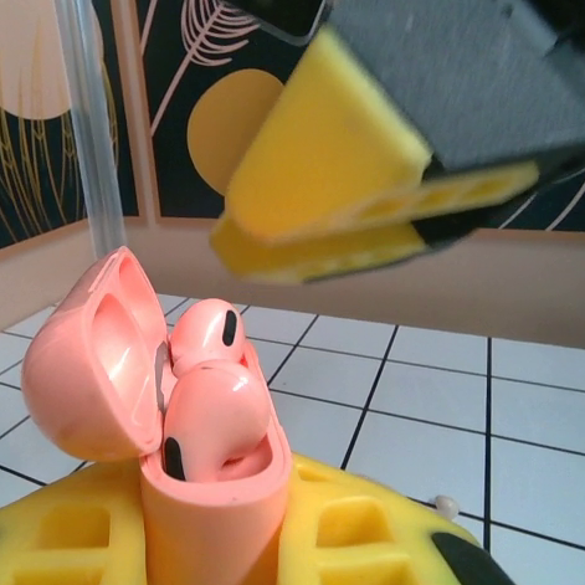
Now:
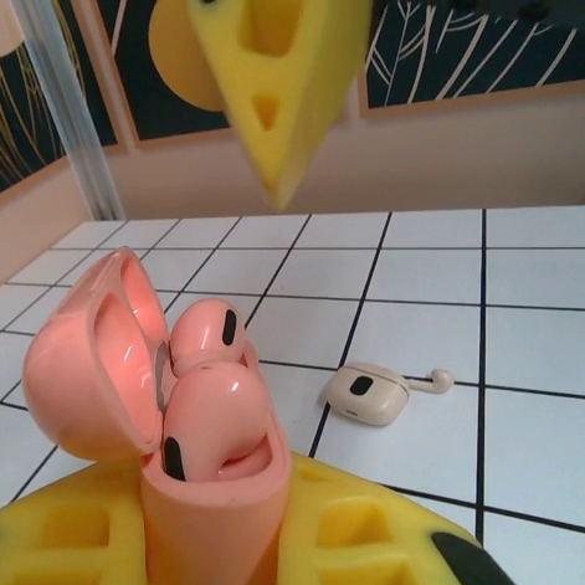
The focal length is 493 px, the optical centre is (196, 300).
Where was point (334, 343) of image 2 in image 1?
[336, 449]
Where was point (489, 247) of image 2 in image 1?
[494, 376]
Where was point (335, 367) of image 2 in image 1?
hidden
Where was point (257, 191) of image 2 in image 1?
[267, 284]
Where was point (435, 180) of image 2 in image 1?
[442, 302]
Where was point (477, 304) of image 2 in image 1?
[482, 433]
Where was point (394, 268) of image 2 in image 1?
[398, 383]
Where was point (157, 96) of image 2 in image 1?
[185, 179]
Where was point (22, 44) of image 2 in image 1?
[68, 111]
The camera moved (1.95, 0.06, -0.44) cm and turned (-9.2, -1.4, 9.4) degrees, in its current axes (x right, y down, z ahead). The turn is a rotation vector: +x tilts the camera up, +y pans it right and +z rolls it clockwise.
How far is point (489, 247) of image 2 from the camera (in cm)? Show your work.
Match in image 1: (494, 376)
Lens distortion: small
Corrected for the turn = (494, 376) rotated by (9.2, 1.4, -9.4) degrees = (512, 246)
Parallax in x = 512 − 489 = 23 px
Pixels from centre = 512 − 196 = 316 px
Depth = (focal length × move right − pixels from centre × move ahead) / parallax = (493 × 1.95 − 316 × (-0.44)) / 23 = (961.35 − (-139.04)) / 23 = 1100.39 / 23 = 47.8 cm
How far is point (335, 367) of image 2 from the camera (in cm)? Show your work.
Match in image 1: hidden, so can't triangulate
Depth ≈ 40.0 cm
